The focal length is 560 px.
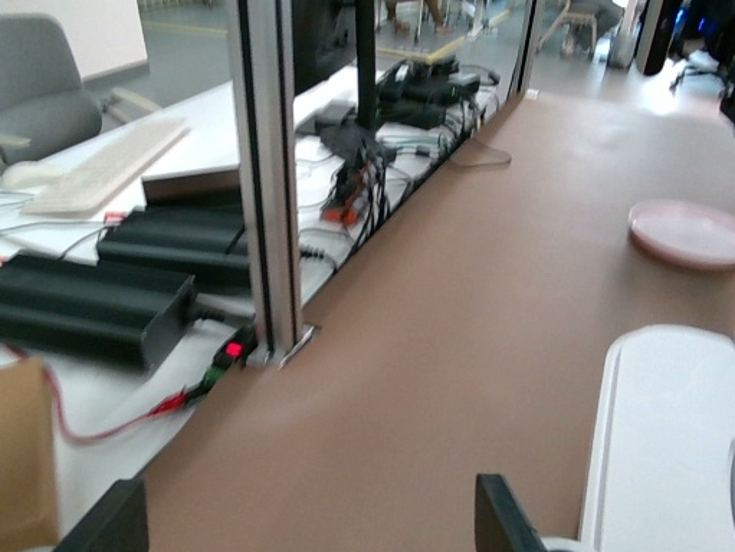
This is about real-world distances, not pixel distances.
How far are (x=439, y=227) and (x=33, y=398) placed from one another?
0.610m

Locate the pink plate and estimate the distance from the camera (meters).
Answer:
[694, 233], 0.884 meters

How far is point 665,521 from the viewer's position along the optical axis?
0.459 meters

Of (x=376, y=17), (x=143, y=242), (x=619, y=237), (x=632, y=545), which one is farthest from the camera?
(x=376, y=17)

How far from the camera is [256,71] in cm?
45.0

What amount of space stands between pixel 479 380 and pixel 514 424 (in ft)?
0.218

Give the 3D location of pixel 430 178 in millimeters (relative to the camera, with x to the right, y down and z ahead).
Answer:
(118, -182, 1053)

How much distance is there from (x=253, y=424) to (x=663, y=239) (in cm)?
68.4

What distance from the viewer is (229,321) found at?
2.199 ft

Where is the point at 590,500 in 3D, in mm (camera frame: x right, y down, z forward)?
(188, 190, 473)

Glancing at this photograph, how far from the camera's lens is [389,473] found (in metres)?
0.504

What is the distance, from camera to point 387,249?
32.75 inches

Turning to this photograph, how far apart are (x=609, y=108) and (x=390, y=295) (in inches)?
42.00

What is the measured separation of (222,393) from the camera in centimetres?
57.5

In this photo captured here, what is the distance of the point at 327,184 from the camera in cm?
100.4

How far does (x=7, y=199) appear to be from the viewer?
3.042 feet

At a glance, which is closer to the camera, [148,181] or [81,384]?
[81,384]

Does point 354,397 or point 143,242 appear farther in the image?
point 143,242
